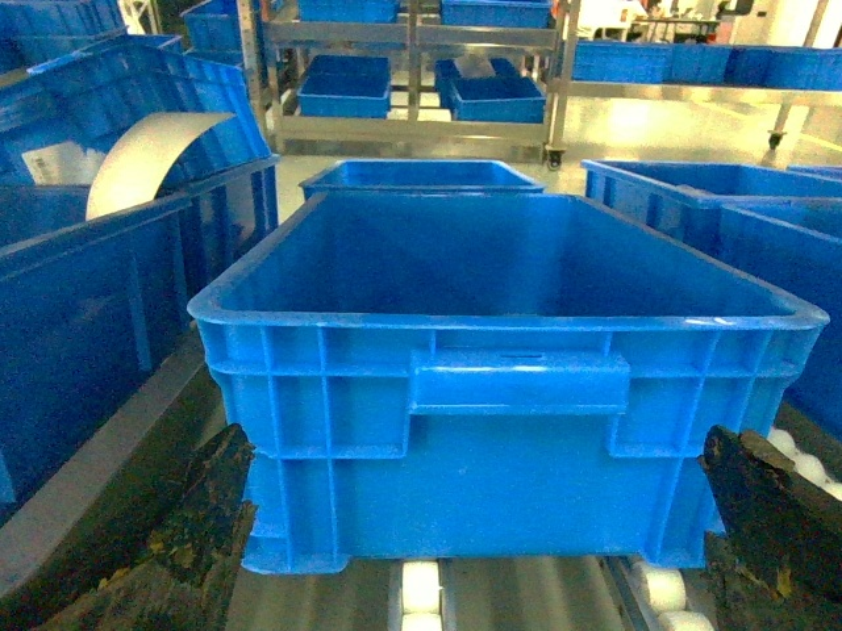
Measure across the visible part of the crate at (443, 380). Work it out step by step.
Real span ≈ 29.0 cm
Opposite edges: (220, 384), (797, 374)
Apparent span = √((797 - 220)² + (384 - 374)²) = 577 px
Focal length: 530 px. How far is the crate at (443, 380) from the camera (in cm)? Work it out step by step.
Distance from the camera = focal length · real span / apparent span = 530 · 29.0 / 577 = 26.6 cm
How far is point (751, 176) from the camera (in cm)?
103.4
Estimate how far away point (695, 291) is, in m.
0.37
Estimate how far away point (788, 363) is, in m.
0.27
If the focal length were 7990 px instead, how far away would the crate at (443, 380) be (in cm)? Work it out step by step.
Distance from the camera = focal length · real span / apparent span = 7990 · 29.0 / 577 = 401.6 cm
